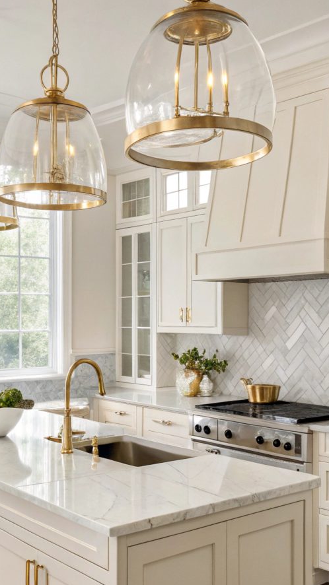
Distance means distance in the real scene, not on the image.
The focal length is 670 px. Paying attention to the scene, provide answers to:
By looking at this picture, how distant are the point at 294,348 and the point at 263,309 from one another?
0.38 m

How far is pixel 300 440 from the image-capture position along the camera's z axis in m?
3.77

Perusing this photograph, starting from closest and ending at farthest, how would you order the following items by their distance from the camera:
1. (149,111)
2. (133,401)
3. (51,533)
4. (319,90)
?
(149,111) → (51,533) → (319,90) → (133,401)

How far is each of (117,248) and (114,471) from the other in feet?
12.3

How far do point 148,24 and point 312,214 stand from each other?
140 centimetres

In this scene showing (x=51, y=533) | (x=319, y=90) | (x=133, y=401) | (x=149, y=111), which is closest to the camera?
(x=149, y=111)

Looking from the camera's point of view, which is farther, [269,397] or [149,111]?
[269,397]

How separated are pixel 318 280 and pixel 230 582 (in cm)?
262

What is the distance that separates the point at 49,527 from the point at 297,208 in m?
2.44

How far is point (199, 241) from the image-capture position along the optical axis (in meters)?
5.08

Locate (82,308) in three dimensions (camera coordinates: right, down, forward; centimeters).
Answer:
(-71, 14, 585)

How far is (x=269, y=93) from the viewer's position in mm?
1728

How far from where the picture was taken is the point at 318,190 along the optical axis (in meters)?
3.85

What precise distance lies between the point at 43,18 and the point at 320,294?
241cm

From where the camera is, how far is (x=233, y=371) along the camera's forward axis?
5147mm

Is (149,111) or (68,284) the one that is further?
(68,284)

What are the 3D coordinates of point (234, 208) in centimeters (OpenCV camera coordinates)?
(45, -55, 436)

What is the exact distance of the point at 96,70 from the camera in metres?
4.38

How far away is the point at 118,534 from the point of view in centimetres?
182

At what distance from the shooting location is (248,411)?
4.13 metres

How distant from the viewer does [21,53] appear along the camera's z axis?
4051 millimetres

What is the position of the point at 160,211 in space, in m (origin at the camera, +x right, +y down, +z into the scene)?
(-0.03, -0.66, 5.46)
